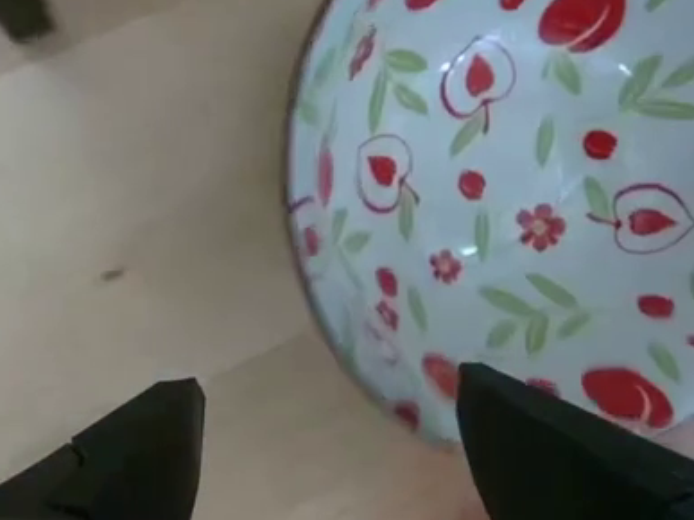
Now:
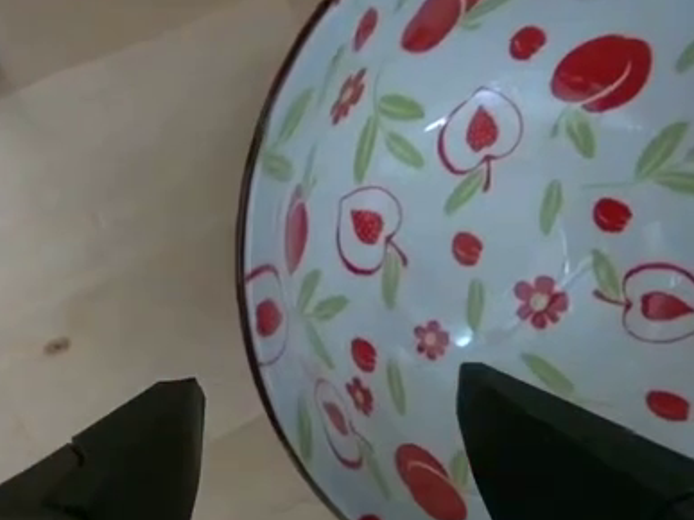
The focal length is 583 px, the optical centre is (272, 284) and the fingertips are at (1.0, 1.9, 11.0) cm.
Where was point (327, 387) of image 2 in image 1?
[361, 305]
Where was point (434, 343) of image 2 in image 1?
[448, 269]
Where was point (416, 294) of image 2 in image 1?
[429, 228]
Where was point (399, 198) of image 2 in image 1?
[408, 143]
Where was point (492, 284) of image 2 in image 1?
[496, 214]
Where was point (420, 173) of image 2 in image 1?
[426, 119]
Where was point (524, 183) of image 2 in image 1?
[519, 122]
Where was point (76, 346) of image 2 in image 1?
[130, 274]
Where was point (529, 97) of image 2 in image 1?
[520, 43]
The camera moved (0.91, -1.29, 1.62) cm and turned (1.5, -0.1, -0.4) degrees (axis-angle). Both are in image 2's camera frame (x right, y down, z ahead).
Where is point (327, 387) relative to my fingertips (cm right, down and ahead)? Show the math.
In image 1: (361, 305)
Lens distortion: small
Corrected for the turn = (361, 305) rotated by (-1.5, 0.1, 0.4) degrees = (362, 321)
Shift in y = 321 - 387 = -66 px
Pixels from centre = 321 - 284 = 37 px
Depth = (focal length * move down - pixels from centre * move ahead) / shift = (583 * (-1.29) - 37 * 1.62) / (-66) = (-752.07 - 59.94) / (-66) = -812.01 / (-66) = 12.3 cm
Right of the camera = (x - centre x) * depth / focal length = (327 - 272) * 12.3 / 583 = 1.2 cm
Down from the camera = (y - centre y) * depth / focal length = (387 - 284) * 12.3 / 583 = 2.2 cm
From the fingertips = (right, down, depth) - fingertips = (1.2, 2.2, 12.3) - (1.0, 1.9, 11.0) = (0.2, 0.3, 1.3) cm
Between the fingers? maybe
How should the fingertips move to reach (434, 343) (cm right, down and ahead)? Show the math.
In image 1: (448, 269)
Lens distortion: small
Corrected for the turn = (448, 269) rotated by (-1.5, 0.1, 0.4) degrees = (449, 285)
Shift in y = 285 - 343 = -58 px
Pixels from centre = 285 - 284 = 1 px
Depth = (focal length * move down - pixels from centre * move ahead) / shift = (583 * (-1.29) - 1 * 1.62) / (-58) = (-752.07 - 1.62) / (-58) = -753.69 / (-58) = 13.0 cm
Right of the camera = (x - centre x) * depth / focal length = (434 - 272) * 13.0 / 583 = 3.6 cm
Down from the camera = (y - centre y) * depth / focal length = (343 - 284) * 13.0 / 583 = 1.3 cm
From the fingertips = (right, down, depth) - fingertips = (3.6, 1.3, 13.0) - (1.0, 1.9, 11.0) = (2.6, -0.6, 2.0) cm
Between the fingers? no
